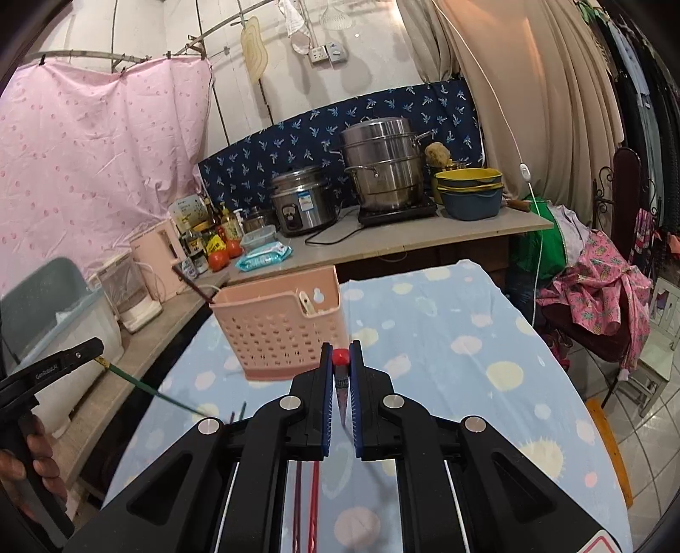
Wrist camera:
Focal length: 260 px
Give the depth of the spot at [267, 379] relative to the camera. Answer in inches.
15.6 in.

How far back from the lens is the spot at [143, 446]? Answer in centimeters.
28.9 cm.

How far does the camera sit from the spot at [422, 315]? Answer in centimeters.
45.8 cm.

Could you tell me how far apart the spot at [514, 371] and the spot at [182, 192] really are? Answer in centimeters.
149.6 cm.

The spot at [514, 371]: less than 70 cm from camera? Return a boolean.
True

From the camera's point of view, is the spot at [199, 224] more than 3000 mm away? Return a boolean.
False

